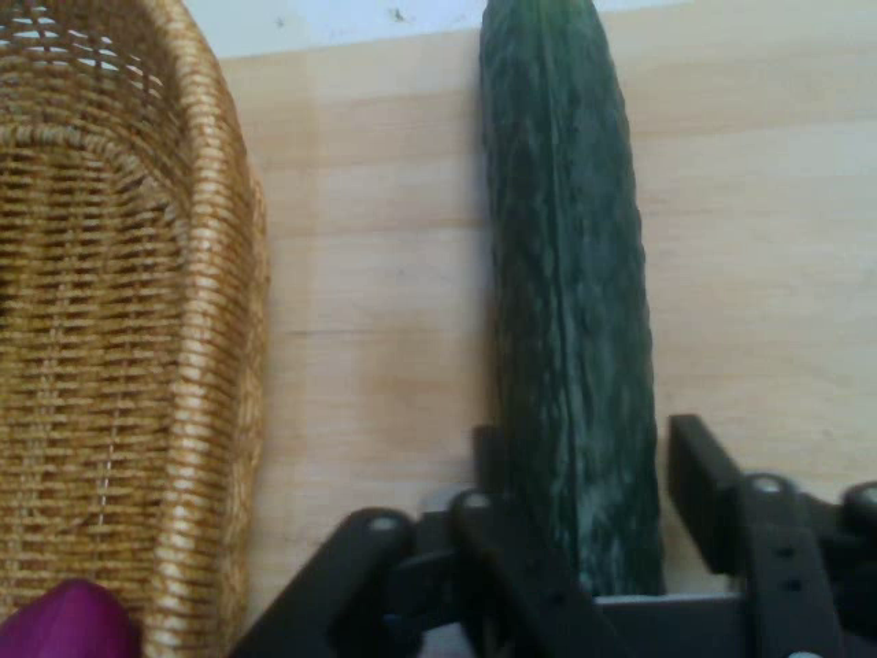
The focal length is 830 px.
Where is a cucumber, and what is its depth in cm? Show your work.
Location: (569, 273)
Edges: (494, 302), (646, 293)
Apparent span = √((646 - 494)² + (302 - 293)²) = 152 px
Actual span ≈ 3.6 cm
Depth = focal length × actual span / apparent span = 830 × 3.6 / 152 = 19.7 cm
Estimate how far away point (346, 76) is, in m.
0.277
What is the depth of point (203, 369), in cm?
16.8
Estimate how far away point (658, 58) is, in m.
0.252
